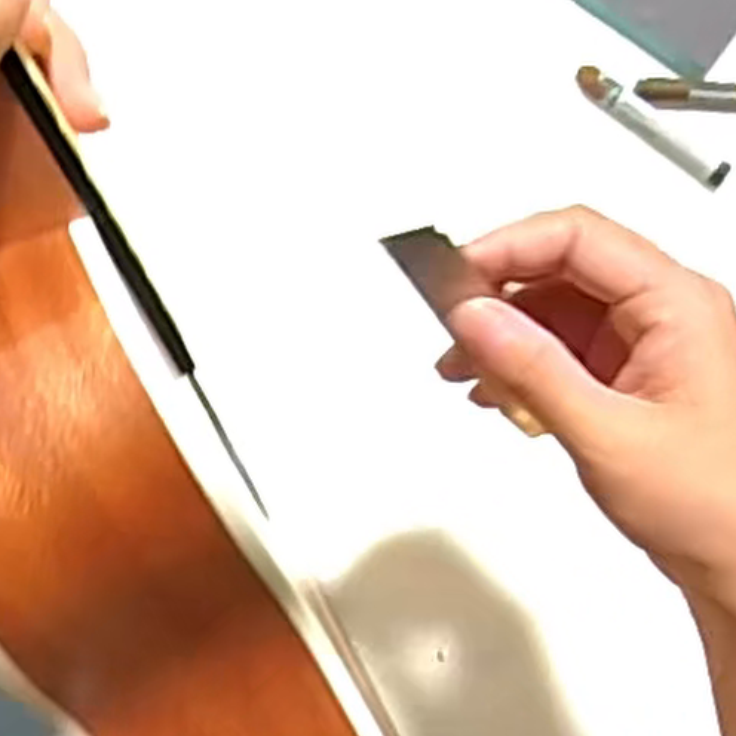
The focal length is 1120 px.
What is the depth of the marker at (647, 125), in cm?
52.4
